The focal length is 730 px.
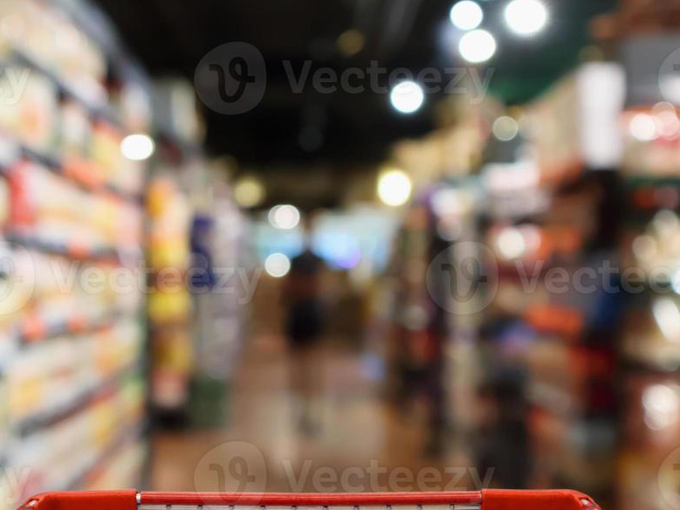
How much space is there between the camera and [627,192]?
9.45ft

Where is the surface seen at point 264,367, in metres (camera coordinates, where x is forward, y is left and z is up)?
(11.02, 1.15, -1.71)

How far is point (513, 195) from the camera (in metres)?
4.38

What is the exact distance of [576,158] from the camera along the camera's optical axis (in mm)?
3037

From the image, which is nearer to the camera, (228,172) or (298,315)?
(298,315)

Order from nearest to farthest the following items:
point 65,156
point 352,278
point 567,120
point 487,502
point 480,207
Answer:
point 487,502, point 567,120, point 65,156, point 480,207, point 352,278

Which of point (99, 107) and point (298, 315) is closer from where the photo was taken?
point (99, 107)

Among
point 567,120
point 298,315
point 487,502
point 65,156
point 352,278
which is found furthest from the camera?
point 352,278

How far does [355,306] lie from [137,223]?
20.3 ft

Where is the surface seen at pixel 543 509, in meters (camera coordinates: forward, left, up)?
(1.10, -0.30, -0.38)

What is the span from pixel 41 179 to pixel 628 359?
2.73 meters

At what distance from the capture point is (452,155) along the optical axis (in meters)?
6.95

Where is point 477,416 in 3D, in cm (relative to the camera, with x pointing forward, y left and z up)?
(479, -89, -106)

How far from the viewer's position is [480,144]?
17.6 ft

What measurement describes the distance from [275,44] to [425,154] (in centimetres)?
280

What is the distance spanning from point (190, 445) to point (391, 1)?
12.6 feet

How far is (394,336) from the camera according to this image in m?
8.03

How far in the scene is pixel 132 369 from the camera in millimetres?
5230

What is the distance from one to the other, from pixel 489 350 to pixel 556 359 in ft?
4.25

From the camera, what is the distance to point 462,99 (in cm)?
682

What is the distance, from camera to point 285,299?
7.04m

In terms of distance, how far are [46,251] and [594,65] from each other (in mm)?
2637

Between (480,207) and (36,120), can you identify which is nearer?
(36,120)
